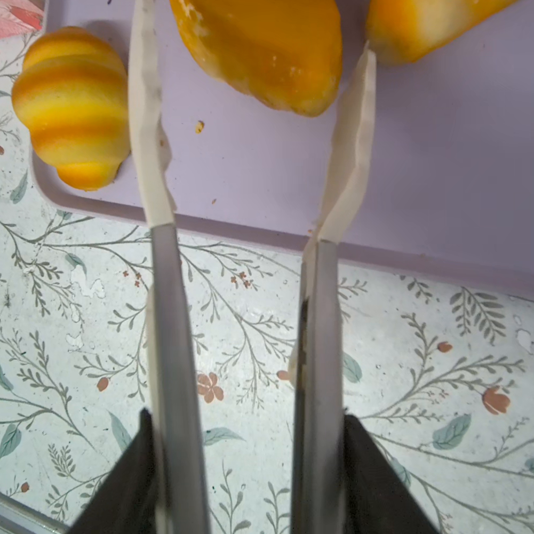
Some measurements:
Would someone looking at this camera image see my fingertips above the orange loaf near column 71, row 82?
No.
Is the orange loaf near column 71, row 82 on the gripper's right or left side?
Left.
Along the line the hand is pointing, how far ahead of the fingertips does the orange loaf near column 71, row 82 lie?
Roughly 14.4 centimeters.
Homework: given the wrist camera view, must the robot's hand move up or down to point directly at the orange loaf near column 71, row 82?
Up.
